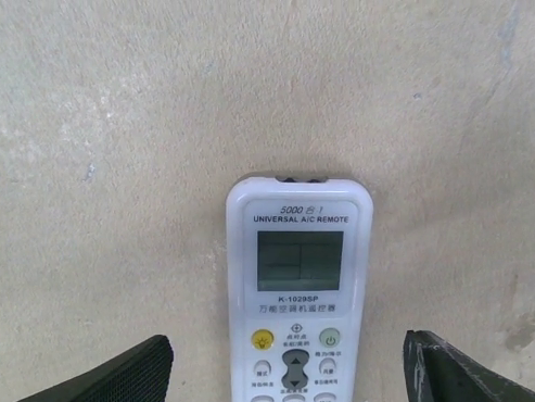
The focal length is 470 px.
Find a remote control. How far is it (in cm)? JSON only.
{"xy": [296, 222], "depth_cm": 15.4}
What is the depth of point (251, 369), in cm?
17.7
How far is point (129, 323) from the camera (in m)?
0.19
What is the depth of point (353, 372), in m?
0.19
